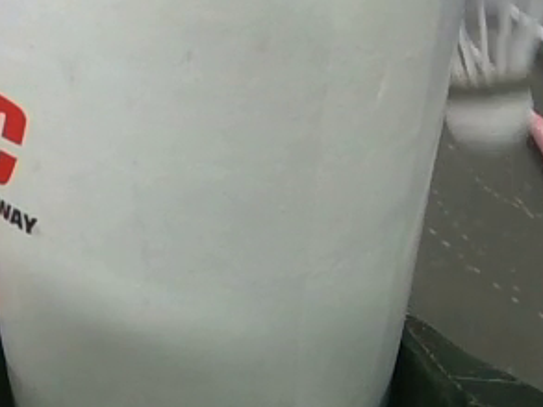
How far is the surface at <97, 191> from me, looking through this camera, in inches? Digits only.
2.9
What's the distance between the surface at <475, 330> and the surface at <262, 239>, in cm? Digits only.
34.7
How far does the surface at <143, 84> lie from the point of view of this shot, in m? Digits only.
0.068
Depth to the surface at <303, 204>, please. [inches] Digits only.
3.0
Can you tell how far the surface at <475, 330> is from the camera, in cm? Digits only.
40.0
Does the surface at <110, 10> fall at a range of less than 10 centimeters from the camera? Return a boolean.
True
